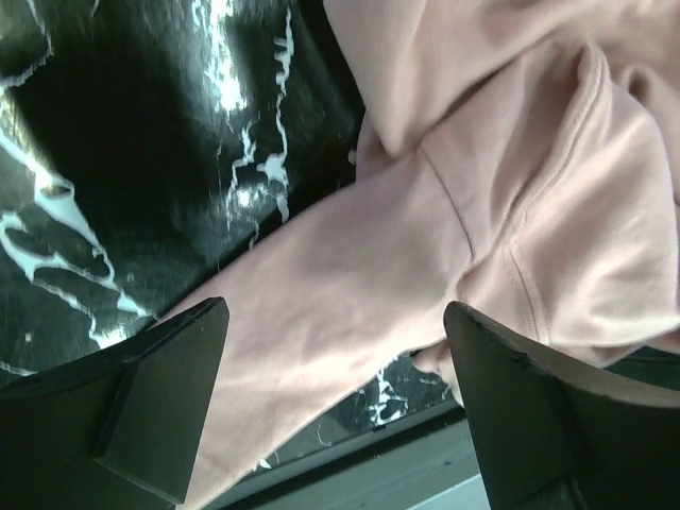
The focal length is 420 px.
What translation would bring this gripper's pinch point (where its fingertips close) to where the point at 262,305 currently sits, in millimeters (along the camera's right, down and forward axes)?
(-29, -1, 14)

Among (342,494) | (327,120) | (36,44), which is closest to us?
(36,44)

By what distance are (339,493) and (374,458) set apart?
0.130ft

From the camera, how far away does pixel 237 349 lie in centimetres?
17.0

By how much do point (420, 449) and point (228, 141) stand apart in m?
0.290

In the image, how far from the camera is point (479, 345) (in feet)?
0.393

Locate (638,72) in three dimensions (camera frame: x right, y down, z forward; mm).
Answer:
(101, -64, 140)

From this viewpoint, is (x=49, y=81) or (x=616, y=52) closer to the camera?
(x=49, y=81)

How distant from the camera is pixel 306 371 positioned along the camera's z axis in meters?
0.184

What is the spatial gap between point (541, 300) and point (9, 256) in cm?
18.0

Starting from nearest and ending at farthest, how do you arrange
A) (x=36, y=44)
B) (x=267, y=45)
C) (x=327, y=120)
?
(x=36, y=44) < (x=267, y=45) < (x=327, y=120)

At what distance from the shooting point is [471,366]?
0.128m

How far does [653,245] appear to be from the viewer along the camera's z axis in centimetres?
14.0

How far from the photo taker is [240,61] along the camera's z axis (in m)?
0.121

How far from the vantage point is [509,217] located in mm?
136

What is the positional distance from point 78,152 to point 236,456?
14.6 cm

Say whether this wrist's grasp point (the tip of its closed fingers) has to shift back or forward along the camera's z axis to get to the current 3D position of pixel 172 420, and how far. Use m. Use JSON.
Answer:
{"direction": "back", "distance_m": 0.045}

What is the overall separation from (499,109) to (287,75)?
0.066 meters

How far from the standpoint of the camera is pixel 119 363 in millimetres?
88

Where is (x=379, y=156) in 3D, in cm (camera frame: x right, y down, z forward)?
(1.3, -3.5, 14.3)

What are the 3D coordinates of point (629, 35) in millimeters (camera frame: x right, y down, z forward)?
(96, -75, 137)

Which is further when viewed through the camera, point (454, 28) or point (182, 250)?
point (182, 250)

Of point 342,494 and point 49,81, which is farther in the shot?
point 342,494

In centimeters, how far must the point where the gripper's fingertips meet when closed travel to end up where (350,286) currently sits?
1.2

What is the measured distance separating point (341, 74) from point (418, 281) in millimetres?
75

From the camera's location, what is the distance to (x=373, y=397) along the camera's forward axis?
0.257 m

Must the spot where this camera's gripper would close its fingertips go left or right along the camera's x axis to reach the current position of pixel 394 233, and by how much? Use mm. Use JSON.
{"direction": "right", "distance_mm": 20}
